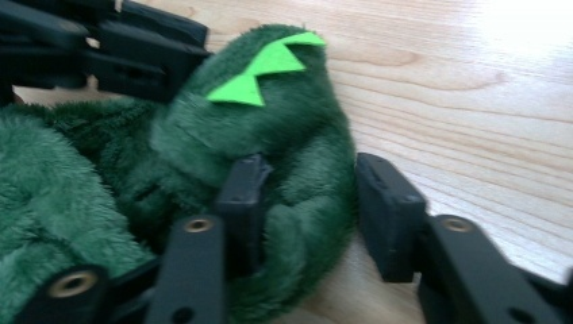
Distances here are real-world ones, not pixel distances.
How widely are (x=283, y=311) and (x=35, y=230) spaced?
0.232ft

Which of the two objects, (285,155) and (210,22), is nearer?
(285,155)

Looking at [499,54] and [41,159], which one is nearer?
[41,159]

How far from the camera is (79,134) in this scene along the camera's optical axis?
118mm

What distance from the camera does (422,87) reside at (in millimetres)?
123

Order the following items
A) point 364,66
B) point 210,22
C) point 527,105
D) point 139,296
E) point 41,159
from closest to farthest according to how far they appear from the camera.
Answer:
point 139,296
point 41,159
point 527,105
point 364,66
point 210,22

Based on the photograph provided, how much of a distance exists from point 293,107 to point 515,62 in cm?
9.4

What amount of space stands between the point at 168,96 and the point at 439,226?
0.287ft

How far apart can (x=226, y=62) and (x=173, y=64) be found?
0.061 feet

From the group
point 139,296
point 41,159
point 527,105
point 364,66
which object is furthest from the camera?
point 364,66

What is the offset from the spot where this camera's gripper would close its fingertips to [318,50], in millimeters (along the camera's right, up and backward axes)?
(4, 51, -4)

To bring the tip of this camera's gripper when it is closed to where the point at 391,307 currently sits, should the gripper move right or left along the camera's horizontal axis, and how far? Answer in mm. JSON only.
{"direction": "right", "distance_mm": 26}

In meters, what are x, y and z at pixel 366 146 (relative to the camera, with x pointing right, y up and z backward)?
(0.033, 0.006, -0.119)

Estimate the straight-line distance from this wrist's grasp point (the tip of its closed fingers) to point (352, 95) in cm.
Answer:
4.5

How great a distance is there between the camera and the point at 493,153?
10.6cm

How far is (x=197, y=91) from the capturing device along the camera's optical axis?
0.320ft

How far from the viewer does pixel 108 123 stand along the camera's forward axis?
4.91 inches

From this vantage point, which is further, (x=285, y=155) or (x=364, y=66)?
(x=364, y=66)

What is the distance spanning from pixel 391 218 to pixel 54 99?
0.208 meters

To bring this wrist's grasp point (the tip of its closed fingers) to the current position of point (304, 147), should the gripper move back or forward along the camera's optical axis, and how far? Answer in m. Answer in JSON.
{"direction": "back", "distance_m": 0.021}

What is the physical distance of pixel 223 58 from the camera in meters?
0.100

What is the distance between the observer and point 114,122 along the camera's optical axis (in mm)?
125

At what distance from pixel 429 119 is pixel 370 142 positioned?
0.081 ft

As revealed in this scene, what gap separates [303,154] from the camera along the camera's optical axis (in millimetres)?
91

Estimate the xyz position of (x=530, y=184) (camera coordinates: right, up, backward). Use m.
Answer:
(0.083, -0.008, -0.099)

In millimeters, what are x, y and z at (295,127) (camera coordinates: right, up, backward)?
(3, 10, -89)

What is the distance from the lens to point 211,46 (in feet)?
0.540
